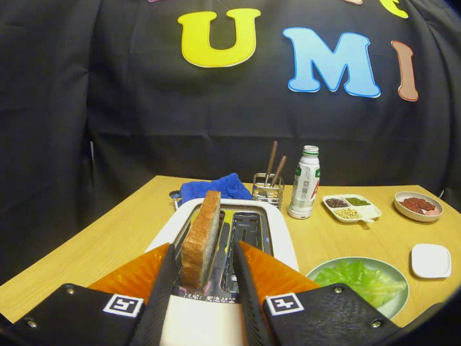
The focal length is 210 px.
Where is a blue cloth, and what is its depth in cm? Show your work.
Position in the image: (228, 184)
Edges: (180, 190), (243, 186)
Size in the image = sqrt((243 - 180)^2 + (190 - 186)^2) = 63 px
Real size ≈ 16.2 cm
Depth = focal length * real size / size in the image = 210 * 16.2 / 63 = 54.0 cm
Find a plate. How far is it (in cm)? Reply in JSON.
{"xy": [369, 210], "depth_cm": 45.3}
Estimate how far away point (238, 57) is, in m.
0.64
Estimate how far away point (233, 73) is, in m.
0.66
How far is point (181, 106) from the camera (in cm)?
72.4
